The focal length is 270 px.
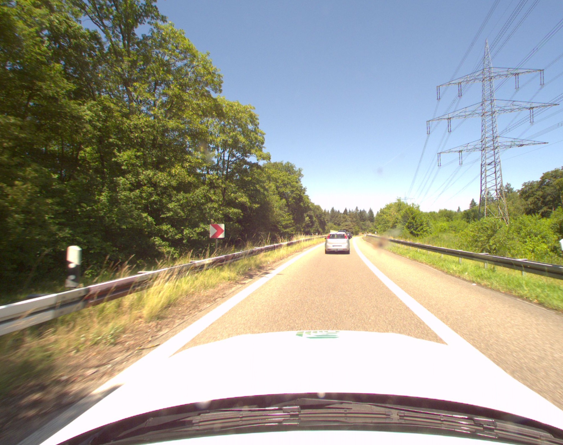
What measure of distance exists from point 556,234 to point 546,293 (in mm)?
10812

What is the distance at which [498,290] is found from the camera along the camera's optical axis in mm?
6195

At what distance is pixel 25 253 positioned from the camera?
906 cm

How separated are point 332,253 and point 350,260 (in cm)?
414

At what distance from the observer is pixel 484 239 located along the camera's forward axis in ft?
57.5

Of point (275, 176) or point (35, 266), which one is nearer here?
point (35, 266)

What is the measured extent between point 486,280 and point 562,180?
298 ft

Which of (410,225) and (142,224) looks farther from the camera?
(410,225)

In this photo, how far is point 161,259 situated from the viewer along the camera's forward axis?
15.3 m

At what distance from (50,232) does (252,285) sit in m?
6.90

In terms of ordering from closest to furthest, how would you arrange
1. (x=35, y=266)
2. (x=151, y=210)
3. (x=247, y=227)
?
(x=35, y=266), (x=151, y=210), (x=247, y=227)

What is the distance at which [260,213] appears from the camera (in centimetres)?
2938

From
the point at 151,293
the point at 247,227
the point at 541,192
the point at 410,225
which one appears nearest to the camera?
the point at 151,293

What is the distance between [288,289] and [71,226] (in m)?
10.9

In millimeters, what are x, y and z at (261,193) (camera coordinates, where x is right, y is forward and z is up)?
(-2019, 30932, 3150)

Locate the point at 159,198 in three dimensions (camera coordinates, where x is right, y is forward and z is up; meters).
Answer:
(-6.52, 15.76, 1.26)

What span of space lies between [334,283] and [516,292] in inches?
175

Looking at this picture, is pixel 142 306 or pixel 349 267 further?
pixel 349 267

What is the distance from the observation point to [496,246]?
57.2ft

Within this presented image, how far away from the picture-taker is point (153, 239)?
661 inches

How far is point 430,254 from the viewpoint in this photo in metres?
13.7

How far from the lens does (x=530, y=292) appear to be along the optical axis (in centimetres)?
537

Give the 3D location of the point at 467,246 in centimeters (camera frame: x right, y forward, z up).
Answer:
(1455, 1939, -183)
